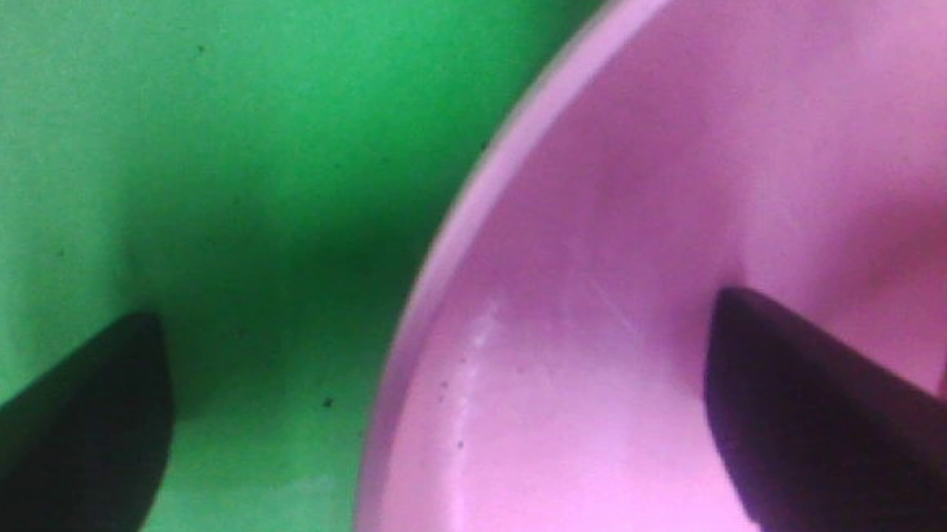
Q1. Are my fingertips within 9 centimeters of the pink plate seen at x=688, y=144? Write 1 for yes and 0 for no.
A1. 1

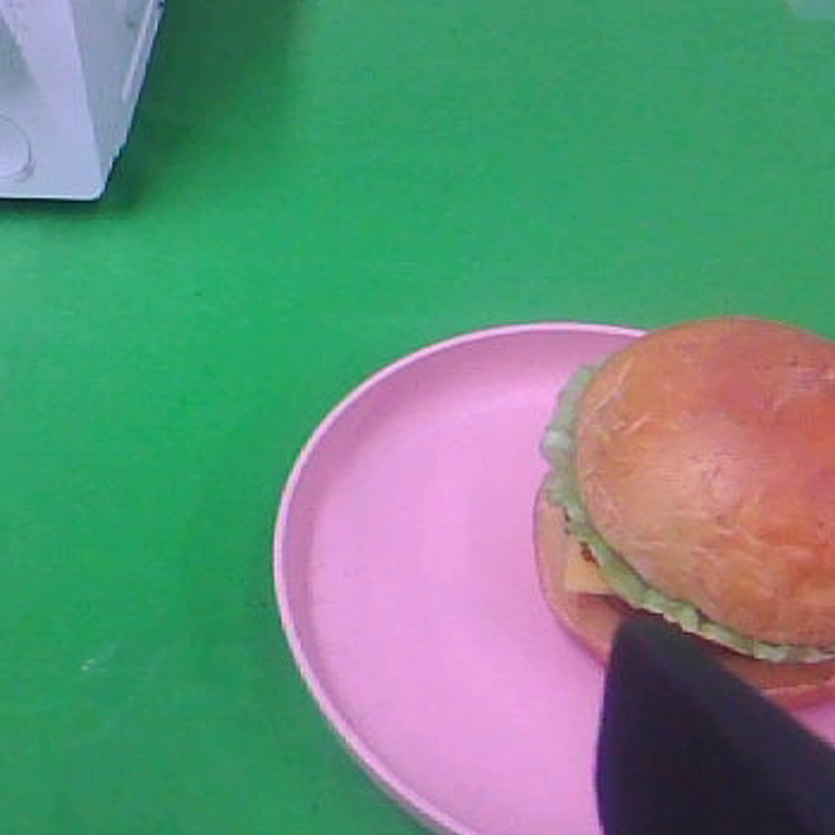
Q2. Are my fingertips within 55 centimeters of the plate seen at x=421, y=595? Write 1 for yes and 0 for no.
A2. 1

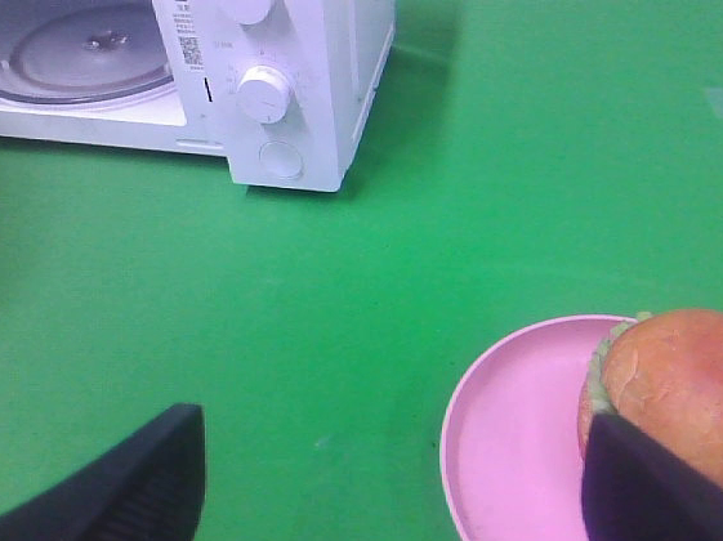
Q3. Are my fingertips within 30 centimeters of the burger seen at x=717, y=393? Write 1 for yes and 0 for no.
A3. 1

